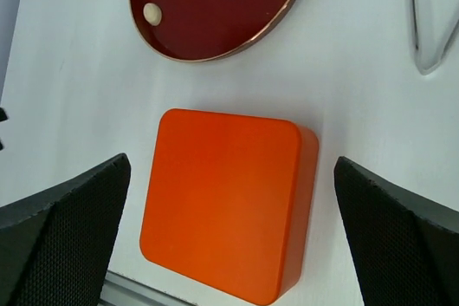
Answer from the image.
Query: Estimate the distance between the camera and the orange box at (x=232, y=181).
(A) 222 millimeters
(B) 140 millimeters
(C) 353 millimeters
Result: (C)
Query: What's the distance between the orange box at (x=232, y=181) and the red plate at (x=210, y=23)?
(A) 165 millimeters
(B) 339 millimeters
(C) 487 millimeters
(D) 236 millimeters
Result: (D)
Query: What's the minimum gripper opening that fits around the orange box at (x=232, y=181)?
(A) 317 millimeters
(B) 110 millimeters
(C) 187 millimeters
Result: (C)
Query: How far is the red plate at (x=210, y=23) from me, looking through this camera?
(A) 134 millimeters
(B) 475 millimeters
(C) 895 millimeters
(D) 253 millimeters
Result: (B)
